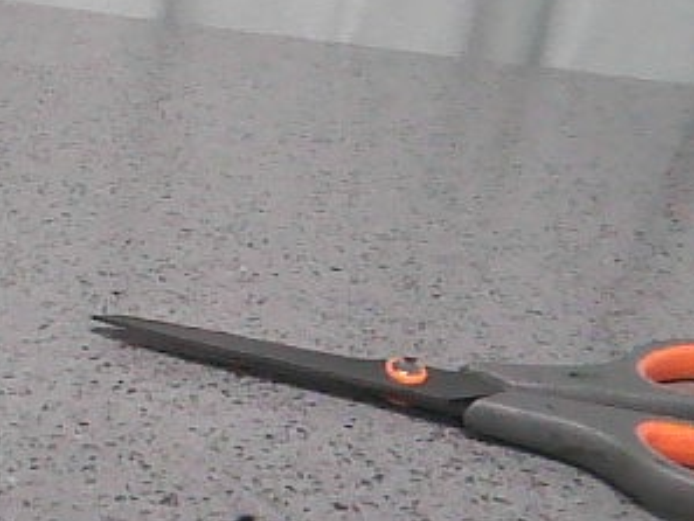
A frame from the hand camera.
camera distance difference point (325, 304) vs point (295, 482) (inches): 3.2
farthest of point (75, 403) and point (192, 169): point (192, 169)
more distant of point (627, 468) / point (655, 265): point (655, 265)
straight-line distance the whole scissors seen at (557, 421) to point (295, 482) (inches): 2.7
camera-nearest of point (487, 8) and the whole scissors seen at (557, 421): whole scissors seen at (557, 421)
